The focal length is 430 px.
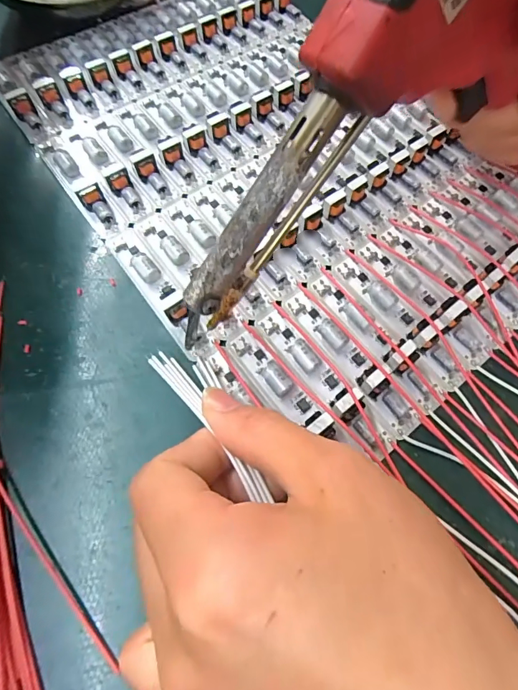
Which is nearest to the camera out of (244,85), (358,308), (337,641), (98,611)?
(337,641)

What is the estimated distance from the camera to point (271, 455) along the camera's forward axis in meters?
0.133

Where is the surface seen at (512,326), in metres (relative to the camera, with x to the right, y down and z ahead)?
(0.114, -0.009, 0.187)

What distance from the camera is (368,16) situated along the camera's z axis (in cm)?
10.4

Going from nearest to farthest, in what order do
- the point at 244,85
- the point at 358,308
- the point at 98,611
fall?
the point at 98,611, the point at 358,308, the point at 244,85

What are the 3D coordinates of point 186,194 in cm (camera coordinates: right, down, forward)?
(-3.6, -7.8, 21.3)

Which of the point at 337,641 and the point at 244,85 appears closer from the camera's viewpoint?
the point at 337,641

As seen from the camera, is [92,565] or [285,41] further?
[285,41]

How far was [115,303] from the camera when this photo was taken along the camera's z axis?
197 millimetres

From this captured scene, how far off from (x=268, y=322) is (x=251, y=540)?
102 mm

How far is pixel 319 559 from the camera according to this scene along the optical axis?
0.331ft

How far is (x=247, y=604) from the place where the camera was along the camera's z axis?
0.311 feet

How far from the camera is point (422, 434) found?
17.2 cm

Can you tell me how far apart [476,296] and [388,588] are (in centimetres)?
12.6

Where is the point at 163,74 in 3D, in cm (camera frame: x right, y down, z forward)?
(-5.7, -16.3, 24.2)

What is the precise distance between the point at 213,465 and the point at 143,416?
0.051 m

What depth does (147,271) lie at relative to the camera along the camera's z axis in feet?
0.623

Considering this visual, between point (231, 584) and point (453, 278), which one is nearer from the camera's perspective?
point (231, 584)

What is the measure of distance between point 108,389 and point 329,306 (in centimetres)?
9.8

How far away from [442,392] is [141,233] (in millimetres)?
153

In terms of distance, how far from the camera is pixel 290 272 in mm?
196

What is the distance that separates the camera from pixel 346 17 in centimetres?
10.7
